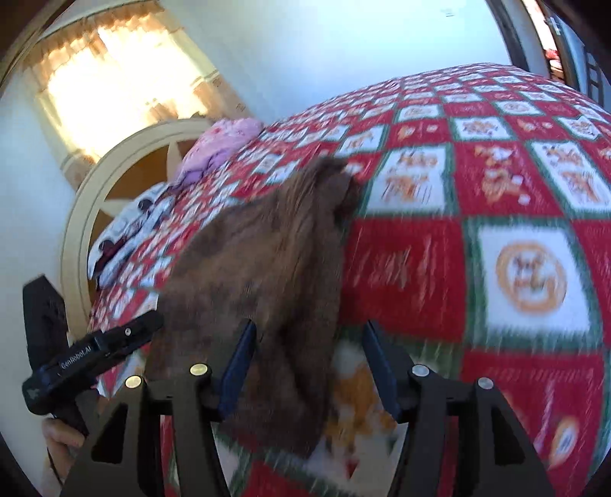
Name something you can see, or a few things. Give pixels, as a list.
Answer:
- curtained window [114, 77]

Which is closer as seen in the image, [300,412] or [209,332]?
[300,412]

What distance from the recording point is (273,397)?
9.5 cm

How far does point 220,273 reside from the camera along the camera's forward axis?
178 millimetres

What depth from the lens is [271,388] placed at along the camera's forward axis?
9.6 centimetres

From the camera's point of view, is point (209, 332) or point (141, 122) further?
point (141, 122)

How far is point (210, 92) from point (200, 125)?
0.373 m

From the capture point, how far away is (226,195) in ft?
1.646

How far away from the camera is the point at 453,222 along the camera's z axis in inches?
5.34

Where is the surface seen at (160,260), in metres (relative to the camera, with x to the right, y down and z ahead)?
(-0.309, -0.005, 0.424)

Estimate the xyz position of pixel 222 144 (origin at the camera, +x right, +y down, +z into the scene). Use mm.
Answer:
(-450, -626, 1072)

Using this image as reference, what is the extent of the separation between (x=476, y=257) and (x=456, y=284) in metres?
0.024

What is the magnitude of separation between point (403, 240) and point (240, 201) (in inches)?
13.16

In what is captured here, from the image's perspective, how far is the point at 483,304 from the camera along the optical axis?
0.305ft

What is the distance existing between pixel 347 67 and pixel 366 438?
2.280 metres

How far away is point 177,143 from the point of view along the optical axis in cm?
121.2

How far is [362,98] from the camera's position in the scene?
2.153 ft

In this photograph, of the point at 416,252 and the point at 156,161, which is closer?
the point at 416,252
